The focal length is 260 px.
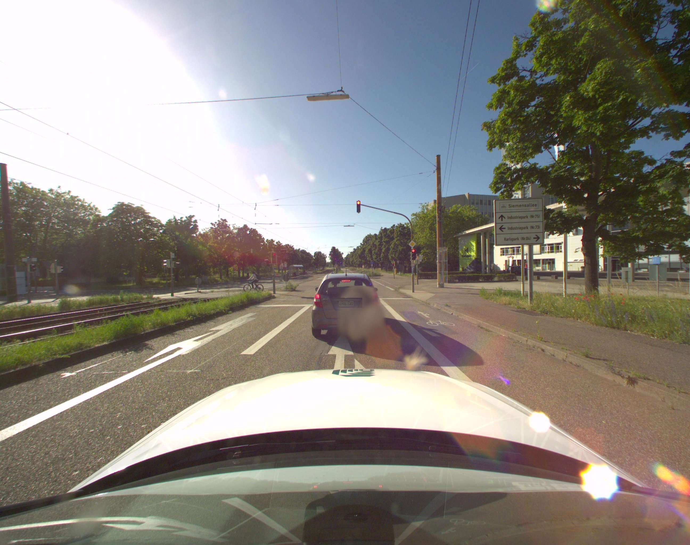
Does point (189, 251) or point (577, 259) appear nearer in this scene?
point (189, 251)

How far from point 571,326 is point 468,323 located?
2.40 m

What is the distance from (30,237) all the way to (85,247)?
15.9m

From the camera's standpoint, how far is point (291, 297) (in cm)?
1611

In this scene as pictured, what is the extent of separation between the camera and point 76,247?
40.6 m

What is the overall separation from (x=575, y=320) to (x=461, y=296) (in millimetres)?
7266

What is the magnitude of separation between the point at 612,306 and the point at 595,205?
18.8 feet

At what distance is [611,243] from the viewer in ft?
36.8

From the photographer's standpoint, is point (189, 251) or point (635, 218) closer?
point (635, 218)

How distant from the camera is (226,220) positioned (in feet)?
182

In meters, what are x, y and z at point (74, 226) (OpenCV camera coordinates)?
(-47.82, -7.58, 44.86)

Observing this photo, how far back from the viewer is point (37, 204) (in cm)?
3927

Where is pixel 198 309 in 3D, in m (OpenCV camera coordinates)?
(-5.19, 1.31, 8.86)

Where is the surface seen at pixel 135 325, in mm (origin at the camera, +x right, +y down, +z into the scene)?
(-5031, 1267, 6071)

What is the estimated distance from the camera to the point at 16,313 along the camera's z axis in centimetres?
1011

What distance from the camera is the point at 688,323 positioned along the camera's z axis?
5.08 metres

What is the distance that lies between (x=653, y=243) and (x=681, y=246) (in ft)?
2.29

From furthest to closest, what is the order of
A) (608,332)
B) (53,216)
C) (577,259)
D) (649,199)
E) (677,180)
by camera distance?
(577,259) → (53,216) → (649,199) → (677,180) → (608,332)

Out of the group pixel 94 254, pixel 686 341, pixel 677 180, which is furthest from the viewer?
pixel 94 254

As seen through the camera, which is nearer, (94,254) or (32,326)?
(32,326)

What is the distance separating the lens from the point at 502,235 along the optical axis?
10.1m

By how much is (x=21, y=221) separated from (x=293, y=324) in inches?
2248

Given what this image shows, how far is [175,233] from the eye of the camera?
4292 centimetres
